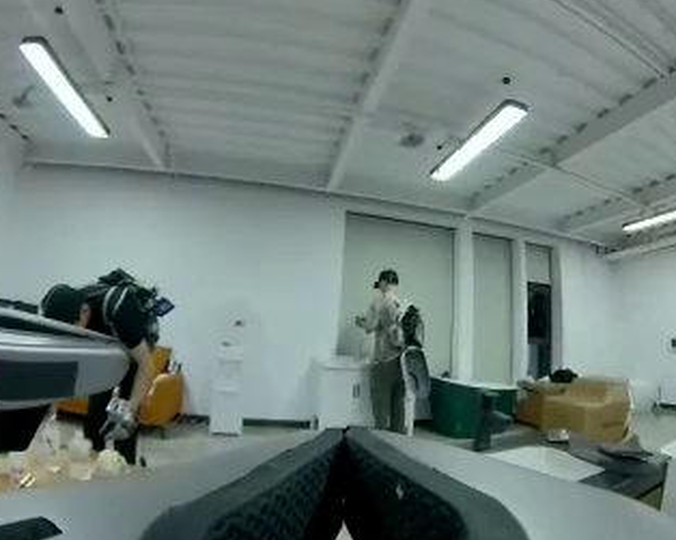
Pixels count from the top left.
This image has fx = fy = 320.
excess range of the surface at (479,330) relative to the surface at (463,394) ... 3.3 feet.
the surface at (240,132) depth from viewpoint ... 9.5 feet.
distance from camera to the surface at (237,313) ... 10.8 feet.
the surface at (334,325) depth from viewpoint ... 11.4 feet.
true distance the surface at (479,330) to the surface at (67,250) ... 16.3 feet.
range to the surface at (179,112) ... 8.6 feet.
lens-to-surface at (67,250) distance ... 9.7 feet.
